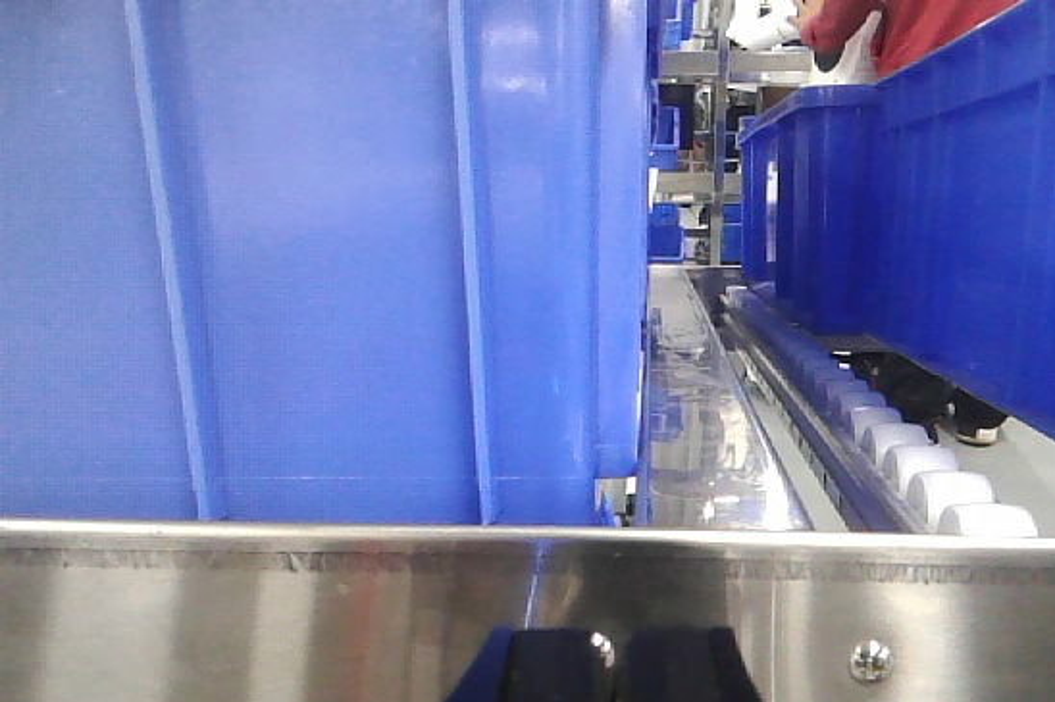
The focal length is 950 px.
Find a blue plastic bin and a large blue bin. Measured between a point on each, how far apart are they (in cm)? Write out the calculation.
Blue plastic bin: pixel (805, 149), depth ≈ 68.2 cm
Large blue bin: pixel (283, 229), depth ≈ 20.9 cm
Gap in the image plane ≈ 26.8 cm
Depth gap = 68.2 − 20.9 = 47.3 cm
Total distance = √(gap in the image plane² + depth gap²) = √(26.8² + 47.3²) = 54.4 cm
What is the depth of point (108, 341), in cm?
23.5
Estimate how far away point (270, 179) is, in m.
0.21
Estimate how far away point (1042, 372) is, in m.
0.33
